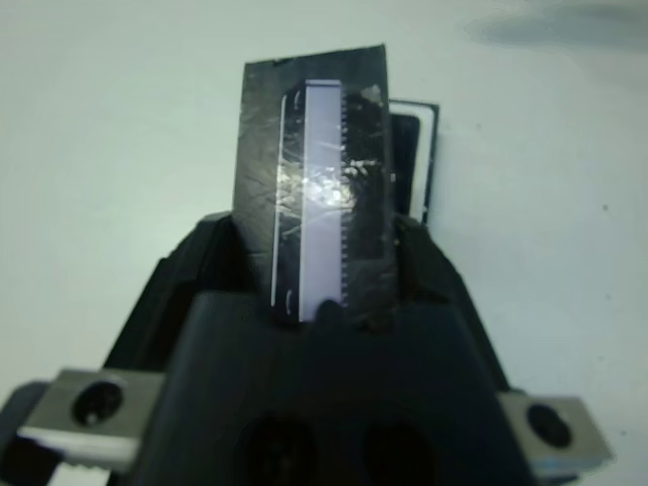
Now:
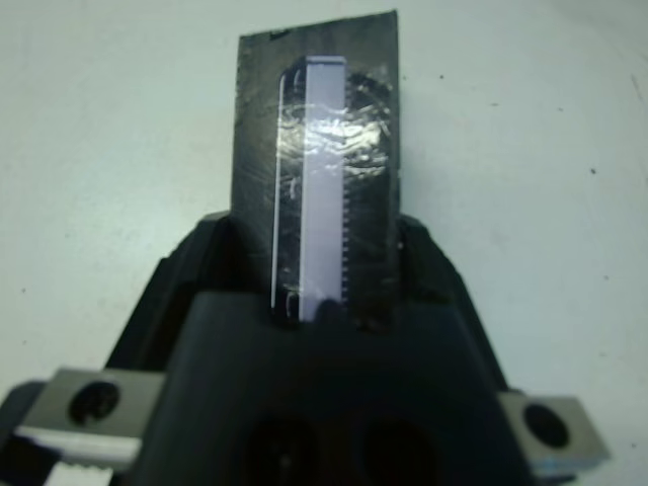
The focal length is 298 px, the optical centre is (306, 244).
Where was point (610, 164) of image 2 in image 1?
[624, 208]
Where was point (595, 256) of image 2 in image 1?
[602, 282]
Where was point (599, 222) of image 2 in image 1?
[609, 254]
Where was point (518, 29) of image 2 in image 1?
[552, 93]
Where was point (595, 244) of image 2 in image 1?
[603, 272]
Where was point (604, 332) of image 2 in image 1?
[604, 342]
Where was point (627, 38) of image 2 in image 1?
out of view
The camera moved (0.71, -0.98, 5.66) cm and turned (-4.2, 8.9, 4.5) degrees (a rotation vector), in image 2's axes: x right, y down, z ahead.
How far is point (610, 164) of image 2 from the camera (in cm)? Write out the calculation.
Match in image 1: (624, 208)
Lens distortion: too large to triangulate
Depth by eye ≈ 15.6 cm
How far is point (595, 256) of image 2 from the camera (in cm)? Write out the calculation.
Match in image 1: (602, 282)
Lens distortion: small
Without the rotation = (602, 282) rotated by (4.2, -8.9, -4.5) degrees = (522, 238)
Shift in x = 522 − 595 = -73 px
Pixels from centre = 522 − 306 = 216 px
Depth = (focal length × move right − pixels from centre × move ahead) / shift = (298 × 0.71 − 216 × 5.66) / (-73) = (211.58 − 1222.56) / (-73) = -1010.98 / (-73) = 13.8 cm
